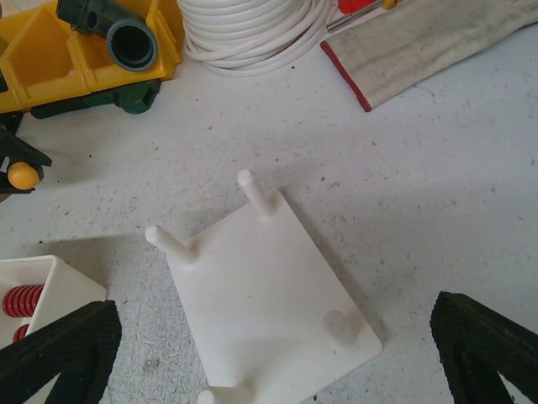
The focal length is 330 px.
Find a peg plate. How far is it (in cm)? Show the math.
Location: (265, 286)
Edges: (191, 334), (322, 255)
Apparent size = √((322 − 191)² + (334 − 255)²) = 153 px
True size ≈ 12.0 cm
Distance = focal length × true size ÷ apparent size = 330 × 12.0 ÷ 153 = 25.9 cm
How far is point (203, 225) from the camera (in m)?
0.32
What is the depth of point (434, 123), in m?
0.31
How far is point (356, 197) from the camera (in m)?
0.29
